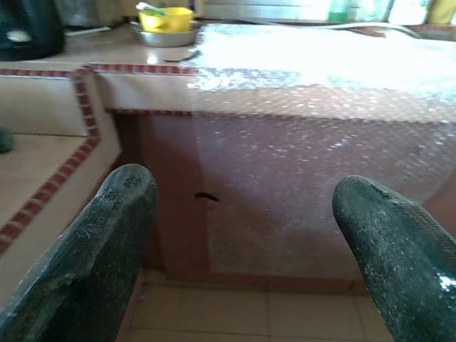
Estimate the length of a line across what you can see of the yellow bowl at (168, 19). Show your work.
Real size ≈ 10.4 cm
Opposite edges: (140, 19), (192, 19)
Size in the image = 192 − 140 = 52 px
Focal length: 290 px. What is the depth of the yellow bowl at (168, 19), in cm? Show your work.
Depth = focal length × real size / size in the image = 290 × 10.4 / 52 = 58.0 cm
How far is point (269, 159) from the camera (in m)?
0.549
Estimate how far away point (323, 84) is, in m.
0.430
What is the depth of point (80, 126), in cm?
48.3
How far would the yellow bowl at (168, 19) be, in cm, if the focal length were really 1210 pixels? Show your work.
Depth = focal length × real size / size in the image = 1210 × 10.4 / 52 = 242.0 cm
